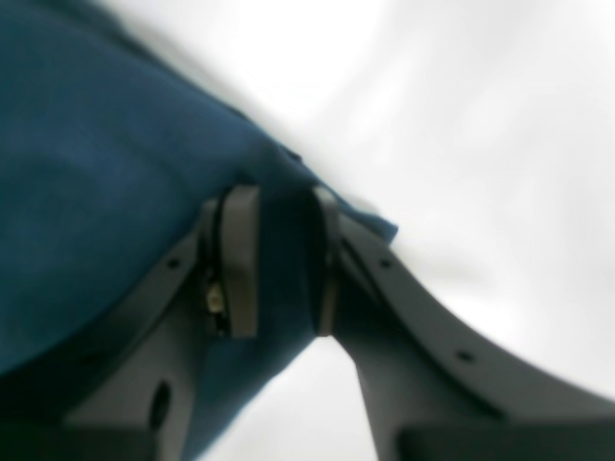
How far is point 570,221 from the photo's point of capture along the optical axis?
13.2 cm

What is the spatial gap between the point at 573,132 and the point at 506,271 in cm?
5.3

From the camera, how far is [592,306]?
135 mm

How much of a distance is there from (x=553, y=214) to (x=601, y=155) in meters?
0.03

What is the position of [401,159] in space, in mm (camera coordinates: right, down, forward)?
(34, -26, 134)

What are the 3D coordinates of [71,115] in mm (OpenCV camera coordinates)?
(-78, -38, 109)

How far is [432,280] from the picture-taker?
137mm

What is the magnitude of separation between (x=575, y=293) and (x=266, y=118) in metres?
0.13

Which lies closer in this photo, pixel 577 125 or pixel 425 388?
pixel 425 388

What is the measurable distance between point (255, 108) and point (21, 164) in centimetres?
8.2

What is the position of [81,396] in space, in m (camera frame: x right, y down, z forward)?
(-0.031, 0.023, 0.046)

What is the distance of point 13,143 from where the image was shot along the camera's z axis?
0.11 metres

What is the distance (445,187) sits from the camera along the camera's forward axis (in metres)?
0.13

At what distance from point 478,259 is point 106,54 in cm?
14.8

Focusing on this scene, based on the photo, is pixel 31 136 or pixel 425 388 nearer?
pixel 425 388

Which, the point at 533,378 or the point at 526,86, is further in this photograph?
the point at 526,86

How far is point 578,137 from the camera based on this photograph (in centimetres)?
12.9

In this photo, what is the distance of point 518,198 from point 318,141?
0.07 m

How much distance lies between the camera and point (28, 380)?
0.05 m

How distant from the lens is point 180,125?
0.11 m

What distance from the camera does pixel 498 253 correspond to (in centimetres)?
13.5
